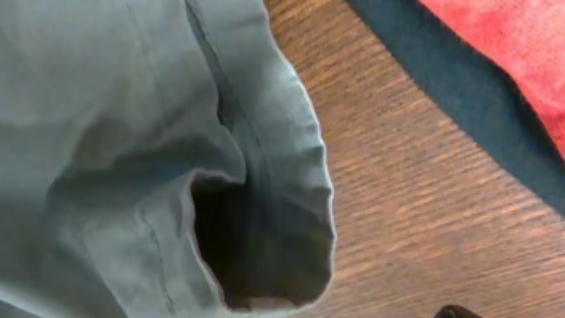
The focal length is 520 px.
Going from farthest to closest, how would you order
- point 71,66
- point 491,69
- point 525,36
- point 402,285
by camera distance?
point 402,285
point 71,66
point 491,69
point 525,36

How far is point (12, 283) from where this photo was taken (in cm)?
18.2

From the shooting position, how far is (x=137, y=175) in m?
0.155

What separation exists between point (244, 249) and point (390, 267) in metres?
0.045

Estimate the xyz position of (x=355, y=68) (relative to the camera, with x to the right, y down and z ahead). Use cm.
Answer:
(1.8, -2.3, 13.7)

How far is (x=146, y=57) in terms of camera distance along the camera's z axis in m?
0.142

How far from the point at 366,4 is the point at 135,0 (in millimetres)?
60

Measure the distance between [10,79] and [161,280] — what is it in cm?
8.0

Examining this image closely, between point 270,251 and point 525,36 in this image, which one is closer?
point 525,36

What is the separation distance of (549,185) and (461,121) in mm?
26

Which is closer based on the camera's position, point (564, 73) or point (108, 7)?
point (564, 73)

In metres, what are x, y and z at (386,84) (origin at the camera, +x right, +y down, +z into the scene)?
(0.026, -0.019, 0.138)

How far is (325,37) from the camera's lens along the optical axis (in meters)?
0.135

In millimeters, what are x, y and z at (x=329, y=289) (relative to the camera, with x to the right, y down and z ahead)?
(14, 42, 174)

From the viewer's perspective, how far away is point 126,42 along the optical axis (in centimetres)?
14.2

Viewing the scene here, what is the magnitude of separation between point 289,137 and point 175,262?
4.5 cm

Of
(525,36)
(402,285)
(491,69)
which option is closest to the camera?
(525,36)

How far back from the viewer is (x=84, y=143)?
0.160m

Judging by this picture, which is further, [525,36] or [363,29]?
[363,29]

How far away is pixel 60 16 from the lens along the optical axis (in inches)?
5.56

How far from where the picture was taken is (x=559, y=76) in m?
0.107

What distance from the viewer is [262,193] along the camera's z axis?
0.153m

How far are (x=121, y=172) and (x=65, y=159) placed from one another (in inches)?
0.89
